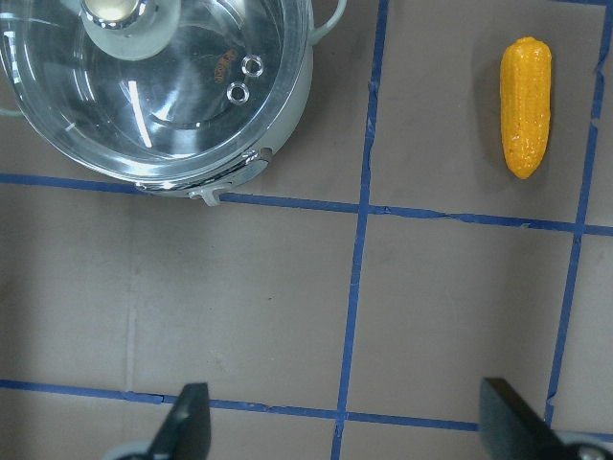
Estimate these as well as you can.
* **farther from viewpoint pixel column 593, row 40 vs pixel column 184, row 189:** pixel column 593, row 40
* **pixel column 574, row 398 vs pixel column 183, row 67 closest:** pixel column 183, row 67
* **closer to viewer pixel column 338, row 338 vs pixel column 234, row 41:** pixel column 234, row 41
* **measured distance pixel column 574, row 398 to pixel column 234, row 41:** 54 cm
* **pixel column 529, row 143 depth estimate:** 44 cm
